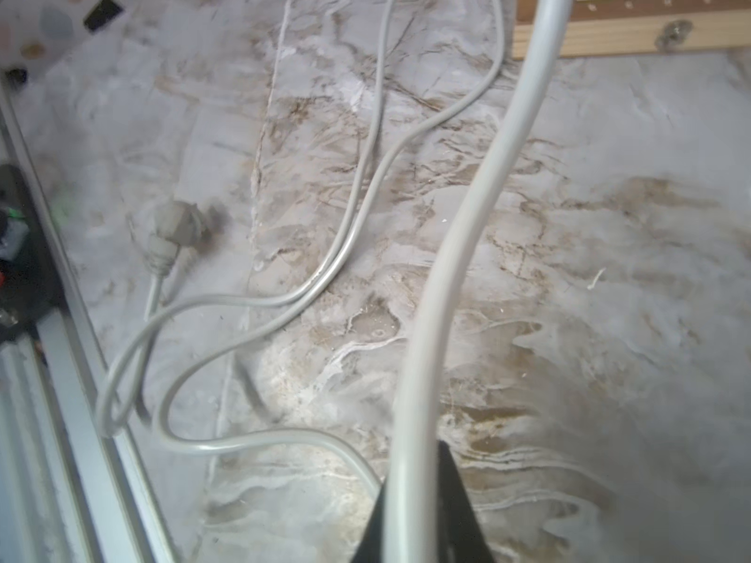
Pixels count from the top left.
Operator: In the wrist-mounted camera's frame, is an up or a down shift needed to point at the wooden folding chessboard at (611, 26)?
Robot: up
Operator: Is the wooden folding chessboard sitting left or right of the fingertips?
Robot: right
Operator: After a 40 cm push forward along its pointing axis, is the end effector still shy of the wooden folding chessboard? Yes or no?
Robot: no
